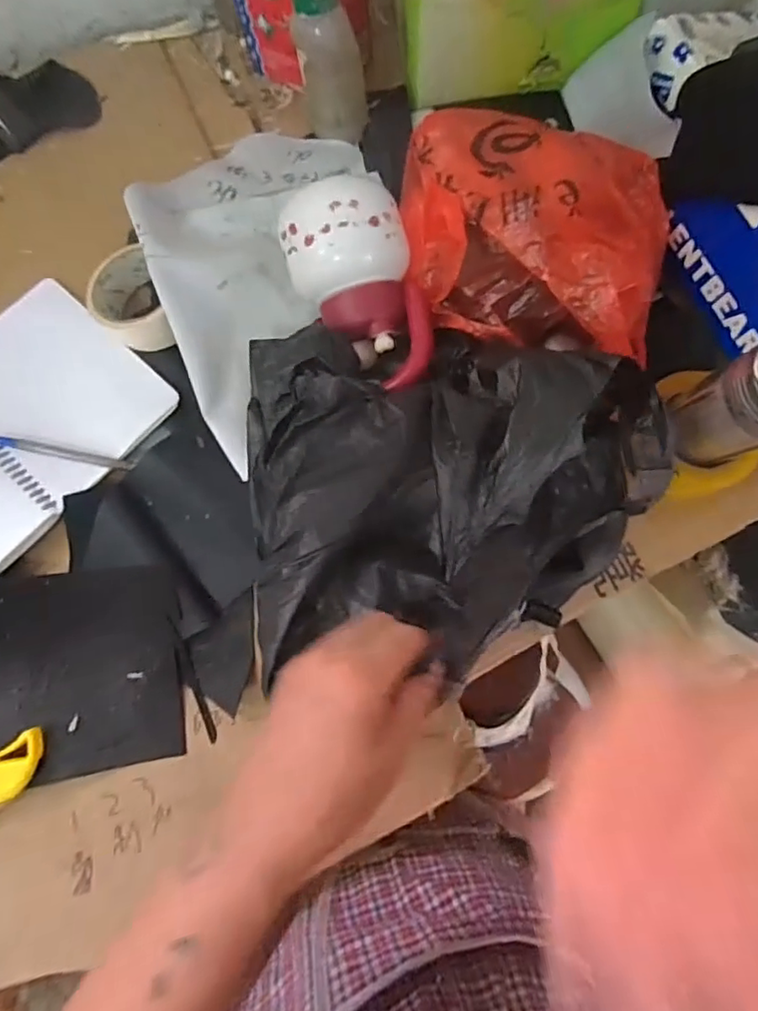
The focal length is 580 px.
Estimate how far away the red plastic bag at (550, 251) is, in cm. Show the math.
Edge pixels: (398, 200), (667, 244)
Real span ≈ 25.0 cm
Span in pixels = sqrt((667 - 398)^2 + (244 - 200)^2) = 273 px
Distance from the camera = focal length * real span / span in pixels = 580 * 25.0 / 273 = 53.1 cm
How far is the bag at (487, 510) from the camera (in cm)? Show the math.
Edge pixels: (247, 469), (674, 469)
Real span ≈ 32.1 cm
Span in pixels = 674 - 247 = 427 px
Distance from the camera = focal length * real span / span in pixels = 580 * 32.1 / 427 = 43.6 cm
